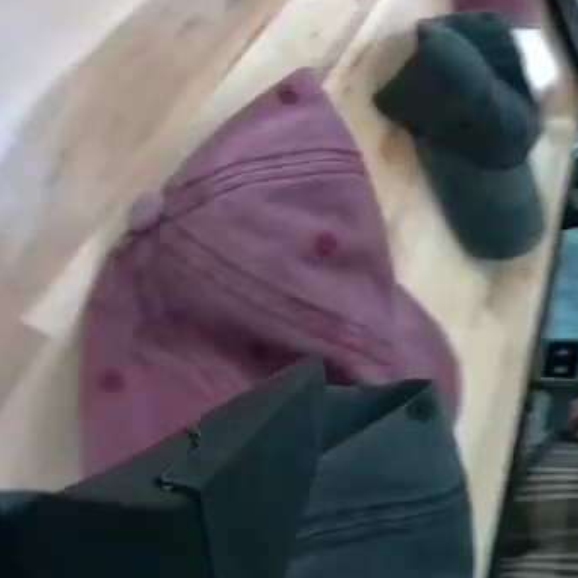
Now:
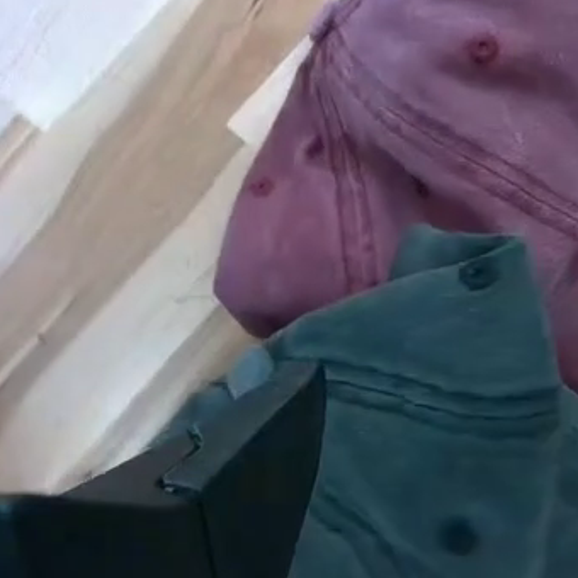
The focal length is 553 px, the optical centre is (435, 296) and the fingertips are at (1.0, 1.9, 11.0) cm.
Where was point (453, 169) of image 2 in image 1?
[319, 334]
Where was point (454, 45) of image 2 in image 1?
[306, 241]
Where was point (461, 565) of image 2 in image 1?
out of view
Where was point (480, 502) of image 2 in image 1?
[446, 573]
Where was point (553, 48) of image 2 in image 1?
[370, 241]
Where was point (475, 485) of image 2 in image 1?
[441, 562]
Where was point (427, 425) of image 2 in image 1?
[405, 533]
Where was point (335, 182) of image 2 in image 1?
[188, 362]
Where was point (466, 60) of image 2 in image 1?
[316, 252]
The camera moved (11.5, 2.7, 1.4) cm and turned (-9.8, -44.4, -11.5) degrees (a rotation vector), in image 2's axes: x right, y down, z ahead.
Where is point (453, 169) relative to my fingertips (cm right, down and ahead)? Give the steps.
Match in image 1: (319, 334)
Lens distortion: small
With the camera's turn undone = (319, 334) rotated by (9.8, 44.4, 11.5) degrees = (791, 255)
Parallax in x = 791 - 453 = 338 px
Pixels from centre = 791 - 435 = 356 px
Depth = (focal length * move right - pixels from centre * move ahead) / parallax = (553 * 11.5 - 356 * 1.4) / 338 = (6359.5 - 498.4) / 338 = 5861.1 / 338 = 17.3 cm
Right of the camera = (x - centre x) * depth / focal length = (453 - 435) * 17.3 / 553 = 0.6 cm
Down from the camera = (y - centre y) * depth / focal length = (169 - 296) * 17.3 / 553 = -4.0 cm
From the fingertips = (right, down, depth) - fingertips = (0.6, -4.0, 17.3) - (1.0, 1.9, 11.0) = (-0.4, -5.9, 6.3) cm
Would the fingertips close on that exact spot? no
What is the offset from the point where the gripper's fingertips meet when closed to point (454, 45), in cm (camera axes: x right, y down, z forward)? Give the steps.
Match in image 1: (306, 241)
Lens distortion: small
With the camera's turn undone = (306, 241) rotated by (9.8, 44.4, 11.5) degrees = (803, 143)
Parallax in x = 803 - 454 = 349 px
Pixels from centre = 803 - 435 = 368 px
Depth = (focal length * move right - pixels from centre * move ahead) / parallax = (553 * 11.5 - 368 * 1.4) / 349 = (6359.5 - 515.2) / 349 = 5844.3 / 349 = 16.7 cm
Right of the camera = (x - centre x) * depth / focal length = (454 - 435) * 16.7 / 553 = 0.6 cm
Down from the camera = (y - centre y) * depth / focal length = (45 - 296) * 16.7 / 553 = -7.6 cm
From the fingertips = (right, down, depth) - fingertips = (0.6, -7.6, 16.7) - (1.0, 1.9, 11.0) = (-0.4, -9.5, 5.7) cm
Would the fingertips close on that exact spot? no
